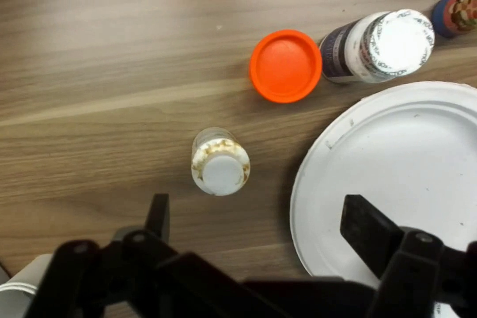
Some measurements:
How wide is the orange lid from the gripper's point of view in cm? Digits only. 5.1
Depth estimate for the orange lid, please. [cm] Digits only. 23.1
